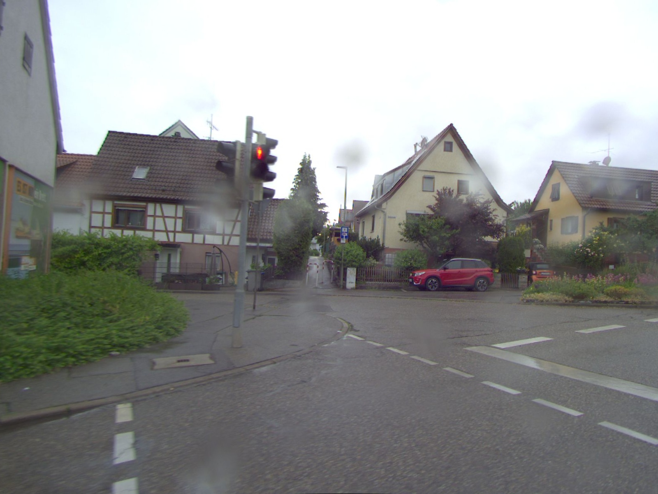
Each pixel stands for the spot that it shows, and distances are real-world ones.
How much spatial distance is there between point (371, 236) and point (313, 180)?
7329 mm

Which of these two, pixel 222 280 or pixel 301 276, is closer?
pixel 301 276

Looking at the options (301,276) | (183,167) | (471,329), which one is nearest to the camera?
(471,329)

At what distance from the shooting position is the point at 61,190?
24.5 meters

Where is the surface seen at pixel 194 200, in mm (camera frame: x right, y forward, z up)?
(-7945, 24366, 2653)

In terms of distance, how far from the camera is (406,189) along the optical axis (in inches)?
1008

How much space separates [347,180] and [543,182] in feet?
59.1

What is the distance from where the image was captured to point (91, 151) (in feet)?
90.6

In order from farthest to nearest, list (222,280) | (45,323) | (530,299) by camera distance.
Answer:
1. (222,280)
2. (530,299)
3. (45,323)

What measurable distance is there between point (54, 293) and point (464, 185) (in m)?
23.9

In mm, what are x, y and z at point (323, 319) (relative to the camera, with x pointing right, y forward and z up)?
(-116, 9211, -1587)

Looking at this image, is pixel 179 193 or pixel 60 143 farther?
pixel 179 193

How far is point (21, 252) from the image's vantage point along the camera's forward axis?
10.7 metres

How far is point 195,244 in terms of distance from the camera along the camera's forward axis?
24.3 m

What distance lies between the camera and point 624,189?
27070 millimetres

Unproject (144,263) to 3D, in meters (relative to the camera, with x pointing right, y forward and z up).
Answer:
(-10.72, 24.05, -0.92)

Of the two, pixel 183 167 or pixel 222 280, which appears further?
pixel 183 167

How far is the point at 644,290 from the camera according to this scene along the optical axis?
42.1 feet

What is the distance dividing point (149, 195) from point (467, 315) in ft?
66.0

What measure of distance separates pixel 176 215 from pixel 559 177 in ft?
85.8

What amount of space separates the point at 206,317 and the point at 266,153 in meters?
4.33

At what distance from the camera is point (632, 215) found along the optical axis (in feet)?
75.8

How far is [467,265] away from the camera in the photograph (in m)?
19.8
